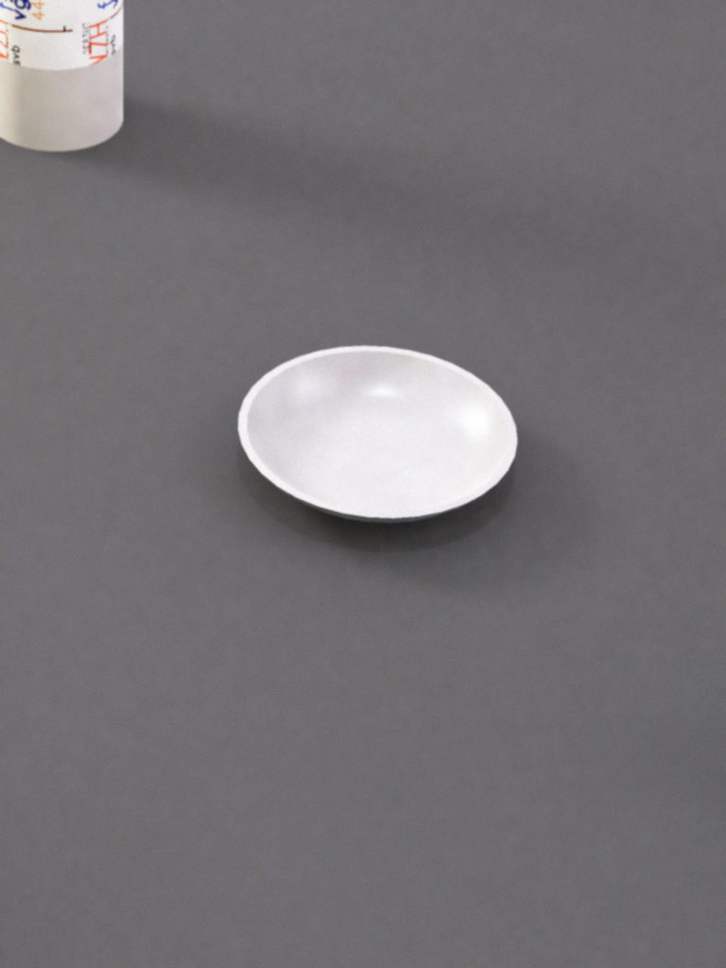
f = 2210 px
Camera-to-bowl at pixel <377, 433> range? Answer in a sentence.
In camera coordinates, the bowl at pixel <377, 433> has a depth of 32.2 in.
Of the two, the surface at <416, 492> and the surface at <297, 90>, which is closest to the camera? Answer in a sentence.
Of the surface at <416, 492> and the surface at <297, 90>, the lower depth value goes to the surface at <416, 492>.
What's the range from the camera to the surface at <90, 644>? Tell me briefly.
The surface at <90, 644> is at a depth of 28.6 in.
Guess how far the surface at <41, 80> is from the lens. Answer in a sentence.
As far as I can tell, the surface at <41, 80> is 37.2 in from the camera.
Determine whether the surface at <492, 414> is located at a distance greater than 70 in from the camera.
No
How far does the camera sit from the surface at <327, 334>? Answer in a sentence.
The surface at <327, 334> has a depth from the camera of 34.4 in.
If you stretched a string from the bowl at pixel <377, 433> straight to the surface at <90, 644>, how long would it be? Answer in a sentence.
The distance separating the bowl at pixel <377, 433> and the surface at <90, 644> is roughly 5.9 in.
